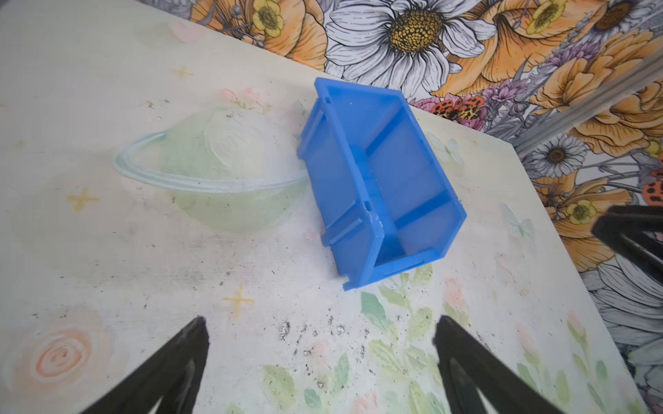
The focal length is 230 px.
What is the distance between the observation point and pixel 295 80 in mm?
449

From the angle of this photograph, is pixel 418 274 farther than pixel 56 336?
Yes

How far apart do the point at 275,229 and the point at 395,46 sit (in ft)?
1.440

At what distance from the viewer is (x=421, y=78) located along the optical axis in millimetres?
554

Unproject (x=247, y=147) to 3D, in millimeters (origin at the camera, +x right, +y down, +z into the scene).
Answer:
(-113, -72, 341)

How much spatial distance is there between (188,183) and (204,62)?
213 mm

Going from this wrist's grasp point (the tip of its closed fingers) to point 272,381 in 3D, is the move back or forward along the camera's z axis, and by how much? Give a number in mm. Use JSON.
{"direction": "forward", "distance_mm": 141}

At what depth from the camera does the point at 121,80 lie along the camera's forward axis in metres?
0.309

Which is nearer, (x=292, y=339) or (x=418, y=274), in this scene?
(x=292, y=339)

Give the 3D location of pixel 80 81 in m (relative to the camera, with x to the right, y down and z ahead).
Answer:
(-0.301, -0.137, 0.287)

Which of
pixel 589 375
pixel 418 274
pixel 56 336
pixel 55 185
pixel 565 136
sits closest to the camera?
pixel 56 336

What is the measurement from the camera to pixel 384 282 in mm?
335

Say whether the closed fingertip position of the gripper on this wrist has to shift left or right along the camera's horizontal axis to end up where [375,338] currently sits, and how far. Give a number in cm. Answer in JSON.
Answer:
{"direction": "right", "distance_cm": 6.7}

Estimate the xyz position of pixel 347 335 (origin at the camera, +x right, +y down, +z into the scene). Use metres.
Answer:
(0.029, 0.154, 0.283)

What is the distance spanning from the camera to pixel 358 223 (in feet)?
0.795

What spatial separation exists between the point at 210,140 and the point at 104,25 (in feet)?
0.742

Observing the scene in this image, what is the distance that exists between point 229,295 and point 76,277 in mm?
132

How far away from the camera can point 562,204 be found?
2.187ft

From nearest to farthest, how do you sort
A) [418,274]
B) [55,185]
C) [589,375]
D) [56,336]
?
[56,336], [55,185], [418,274], [589,375]

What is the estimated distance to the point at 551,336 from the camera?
16.86 inches

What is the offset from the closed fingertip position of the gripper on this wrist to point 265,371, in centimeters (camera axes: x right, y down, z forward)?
(-5.9, 11.2, 14.2)

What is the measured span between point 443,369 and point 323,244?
236 millimetres

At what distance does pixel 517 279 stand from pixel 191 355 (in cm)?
58.0

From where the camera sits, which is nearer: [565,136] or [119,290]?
[119,290]

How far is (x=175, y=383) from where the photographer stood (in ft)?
0.248

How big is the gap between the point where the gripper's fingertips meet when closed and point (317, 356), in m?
0.201

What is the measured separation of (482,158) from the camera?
0.620 meters
